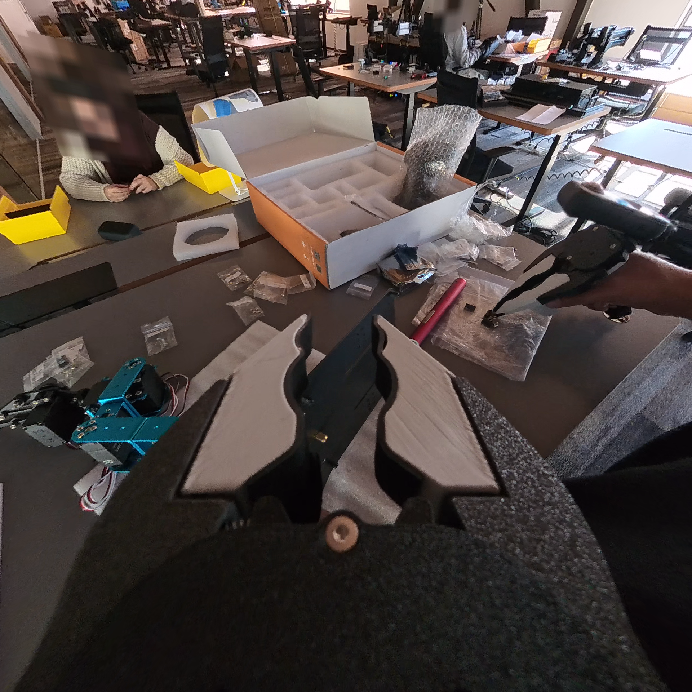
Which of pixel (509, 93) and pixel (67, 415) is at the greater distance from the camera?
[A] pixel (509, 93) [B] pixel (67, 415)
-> [A]
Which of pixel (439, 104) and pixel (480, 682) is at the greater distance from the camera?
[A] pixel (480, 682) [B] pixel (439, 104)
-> [B]
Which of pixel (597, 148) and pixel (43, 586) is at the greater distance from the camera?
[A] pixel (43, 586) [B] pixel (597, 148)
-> [B]
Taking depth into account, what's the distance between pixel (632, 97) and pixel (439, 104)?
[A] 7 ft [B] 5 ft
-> [A]
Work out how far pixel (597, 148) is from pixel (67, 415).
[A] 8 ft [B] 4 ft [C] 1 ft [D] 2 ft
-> [A]
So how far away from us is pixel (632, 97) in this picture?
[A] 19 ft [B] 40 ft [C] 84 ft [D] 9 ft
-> [D]
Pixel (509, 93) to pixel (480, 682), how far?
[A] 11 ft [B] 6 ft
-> [A]
